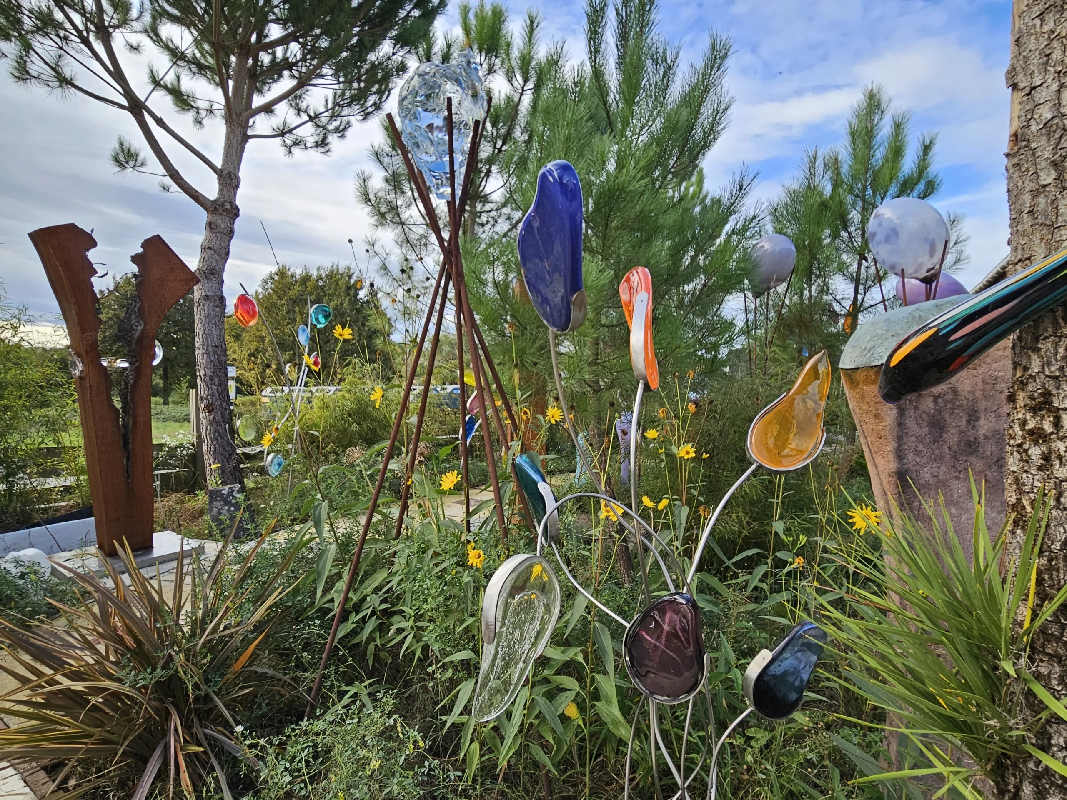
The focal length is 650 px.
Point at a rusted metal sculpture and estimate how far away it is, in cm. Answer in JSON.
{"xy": [94, 381], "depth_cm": 352.3}
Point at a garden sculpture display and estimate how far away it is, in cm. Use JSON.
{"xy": [444, 173], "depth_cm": 187.8}
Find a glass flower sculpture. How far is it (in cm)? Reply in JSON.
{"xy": [514, 631], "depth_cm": 106.4}
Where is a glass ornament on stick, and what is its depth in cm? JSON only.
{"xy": [435, 113], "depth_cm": 178.2}
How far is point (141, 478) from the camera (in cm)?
375.2
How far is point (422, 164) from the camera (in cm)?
188.0
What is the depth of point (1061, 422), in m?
0.973
